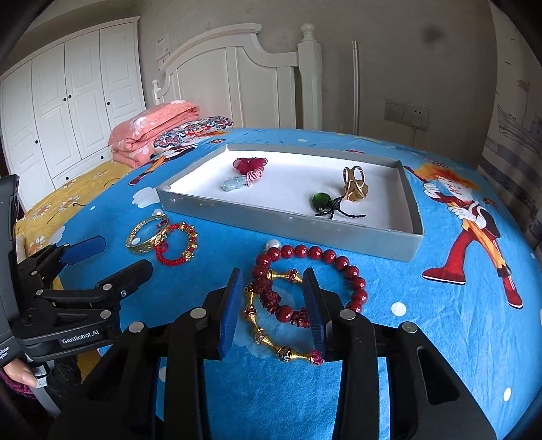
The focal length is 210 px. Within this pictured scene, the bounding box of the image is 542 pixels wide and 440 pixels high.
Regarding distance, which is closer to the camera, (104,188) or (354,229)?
(354,229)

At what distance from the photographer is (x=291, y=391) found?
0.092m

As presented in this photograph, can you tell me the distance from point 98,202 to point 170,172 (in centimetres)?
17.1

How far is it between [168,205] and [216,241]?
98 mm

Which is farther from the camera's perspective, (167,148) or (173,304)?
(167,148)

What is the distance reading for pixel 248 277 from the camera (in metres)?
0.163

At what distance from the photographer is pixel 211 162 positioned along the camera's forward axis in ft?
1.068

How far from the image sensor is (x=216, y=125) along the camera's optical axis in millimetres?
783

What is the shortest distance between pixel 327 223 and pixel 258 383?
126 millimetres

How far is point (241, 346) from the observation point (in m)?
0.118

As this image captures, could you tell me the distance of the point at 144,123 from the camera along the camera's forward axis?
0.908 metres

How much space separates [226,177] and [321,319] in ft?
0.891

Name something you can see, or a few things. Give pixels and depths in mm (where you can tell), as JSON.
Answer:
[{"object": "red bead bracelet", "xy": [322, 254]}, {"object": "green pendant", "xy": [320, 201], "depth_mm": 224}, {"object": "grey tray", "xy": [288, 223], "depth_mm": 179}, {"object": "gold link bracelet", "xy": [268, 338]}]

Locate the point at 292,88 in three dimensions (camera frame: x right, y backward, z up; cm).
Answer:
(8.4, -76.3, 58.6)

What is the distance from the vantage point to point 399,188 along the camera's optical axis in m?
0.233

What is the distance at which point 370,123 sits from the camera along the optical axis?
695mm

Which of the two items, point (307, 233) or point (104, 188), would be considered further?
point (104, 188)

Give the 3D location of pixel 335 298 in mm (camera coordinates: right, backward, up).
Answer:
(28, -85, -33)
